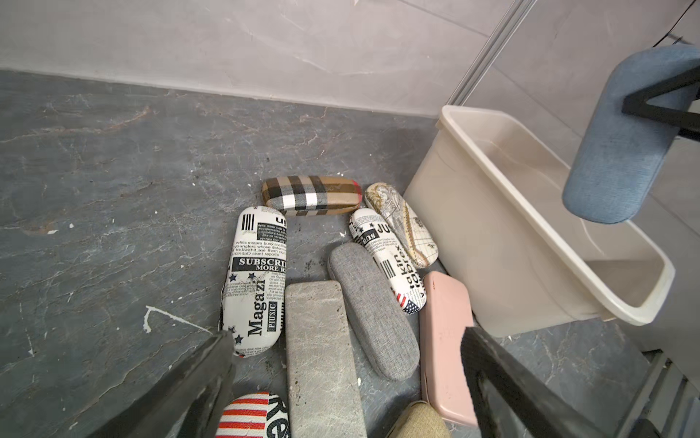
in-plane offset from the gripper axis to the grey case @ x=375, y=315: 1.2 inches right, then 5.8 inches down
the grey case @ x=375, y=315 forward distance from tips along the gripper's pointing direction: 5.6 inches
